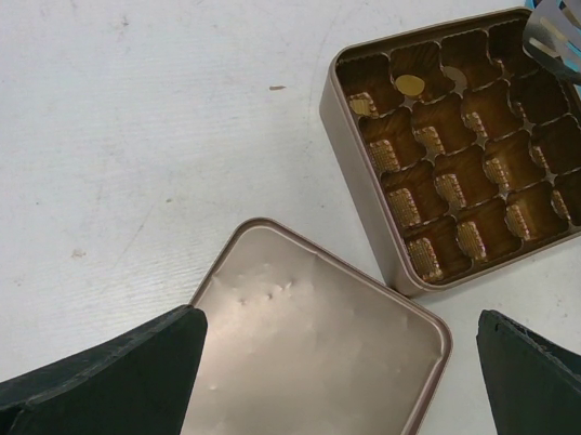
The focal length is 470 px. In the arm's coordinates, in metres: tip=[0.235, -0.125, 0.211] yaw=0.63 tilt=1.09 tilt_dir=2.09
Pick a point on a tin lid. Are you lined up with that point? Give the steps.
Tin lid: pixel (324, 359)
Where the gripper would land if lowered vertically: (291, 340)
Gap right in the image ≈ 0.024 m
Gap up in the image ≈ -0.014 m
Image right, in the arm's axes = (cos(yaw), sin(yaw)) = (cos(0.63), sin(0.63)) = (0.808, 0.589)
Image up, in the arm's axes = (-sin(yaw), cos(yaw)) = (-0.589, 0.808)
Move = gap right × image right + gap up × image up = 0.024 × (0.808, 0.589) + (-0.014) × (-0.589, 0.808) = (0.028, 0.003) m
New position = tip + move = (0.235, -0.125) + (0.028, 0.003) = (0.263, -0.122) m
Length of the move = √(0.028² + 0.003²) = 0.028 m
Lined up (within 0.02 m)? 0.028 ≥ 0.02, so no
